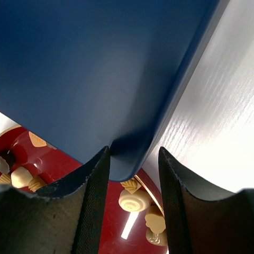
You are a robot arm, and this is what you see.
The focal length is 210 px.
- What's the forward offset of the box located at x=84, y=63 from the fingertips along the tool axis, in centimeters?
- 4.2 cm
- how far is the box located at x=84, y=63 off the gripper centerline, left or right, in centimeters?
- 3.4 cm left
